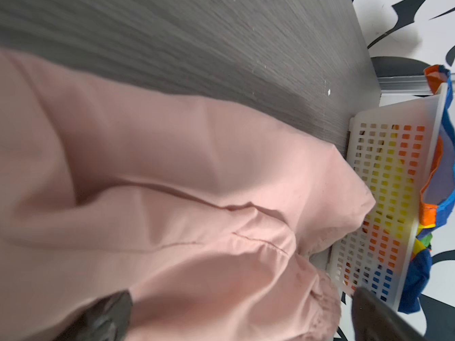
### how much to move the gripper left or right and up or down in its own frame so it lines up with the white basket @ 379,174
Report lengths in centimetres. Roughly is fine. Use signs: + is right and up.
(21, -6)

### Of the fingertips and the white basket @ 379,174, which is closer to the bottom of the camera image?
the fingertips

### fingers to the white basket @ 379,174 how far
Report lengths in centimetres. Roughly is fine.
32

